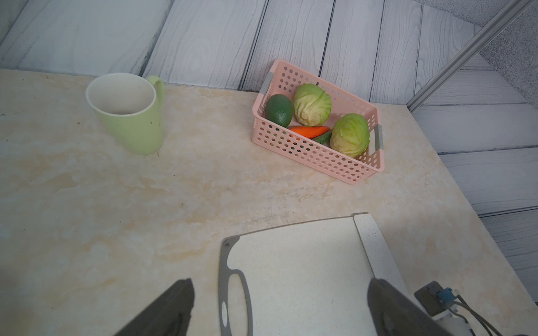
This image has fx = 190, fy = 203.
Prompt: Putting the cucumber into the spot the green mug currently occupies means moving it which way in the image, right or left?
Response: Left

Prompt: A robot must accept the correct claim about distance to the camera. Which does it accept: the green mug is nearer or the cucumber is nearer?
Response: The green mug is nearer

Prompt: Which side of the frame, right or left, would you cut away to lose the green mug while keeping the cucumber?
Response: Left

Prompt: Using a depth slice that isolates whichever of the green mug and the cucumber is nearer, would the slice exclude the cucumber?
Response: Yes

